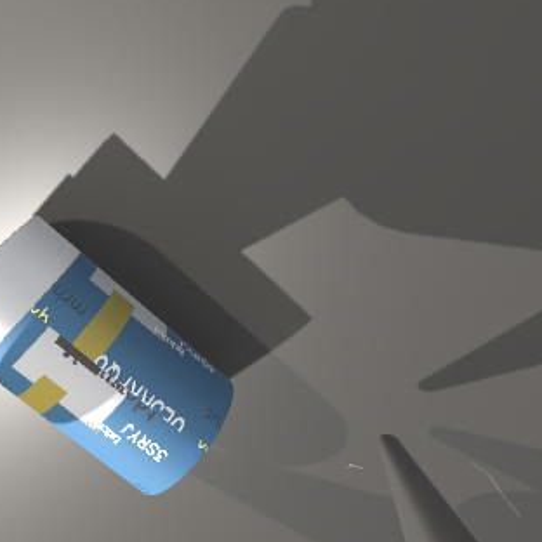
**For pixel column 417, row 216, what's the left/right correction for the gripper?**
Right: 5 centimetres.

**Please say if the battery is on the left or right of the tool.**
Left.

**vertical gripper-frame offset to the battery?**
Up: 3 centimetres.

